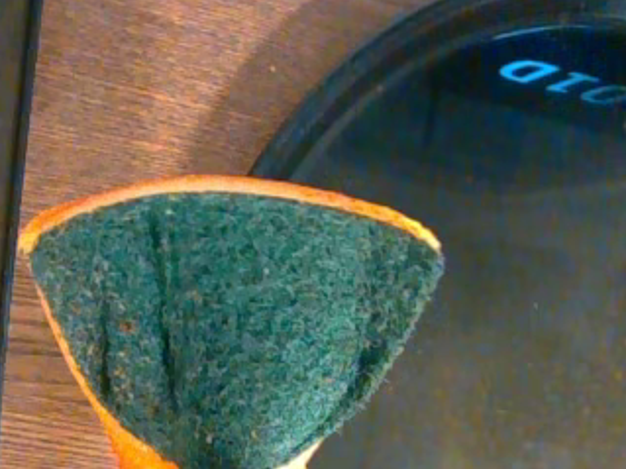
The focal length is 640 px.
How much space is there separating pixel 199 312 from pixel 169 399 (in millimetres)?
13

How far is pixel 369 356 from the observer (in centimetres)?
9.0

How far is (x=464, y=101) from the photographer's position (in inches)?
10.81

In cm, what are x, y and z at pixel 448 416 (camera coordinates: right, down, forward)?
(5.5, 7.6, 26.8)

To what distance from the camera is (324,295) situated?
87 mm

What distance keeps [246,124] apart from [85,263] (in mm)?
171

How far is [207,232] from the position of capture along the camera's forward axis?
3.28 inches

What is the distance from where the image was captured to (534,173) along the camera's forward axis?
0.939 ft

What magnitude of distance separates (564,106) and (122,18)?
0.188 metres

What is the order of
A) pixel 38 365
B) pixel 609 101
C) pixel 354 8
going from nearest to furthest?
pixel 38 365 → pixel 354 8 → pixel 609 101

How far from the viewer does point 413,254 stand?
9.1 cm

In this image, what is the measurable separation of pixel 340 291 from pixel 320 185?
166mm

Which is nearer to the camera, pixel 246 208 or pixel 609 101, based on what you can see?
pixel 246 208

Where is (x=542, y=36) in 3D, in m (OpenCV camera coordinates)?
(0.093, -0.081, 0.280)

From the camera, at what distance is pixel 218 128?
0.800 feet

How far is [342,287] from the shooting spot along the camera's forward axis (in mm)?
88

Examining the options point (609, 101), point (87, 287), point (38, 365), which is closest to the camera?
point (87, 287)

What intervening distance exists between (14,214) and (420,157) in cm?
15.9

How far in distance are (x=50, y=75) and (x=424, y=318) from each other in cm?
17.2

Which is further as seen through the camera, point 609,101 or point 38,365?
point 609,101

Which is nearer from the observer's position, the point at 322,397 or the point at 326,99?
the point at 322,397

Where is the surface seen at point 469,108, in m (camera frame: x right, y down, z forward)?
(0.063, -0.051, 0.276)

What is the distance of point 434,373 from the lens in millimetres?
266
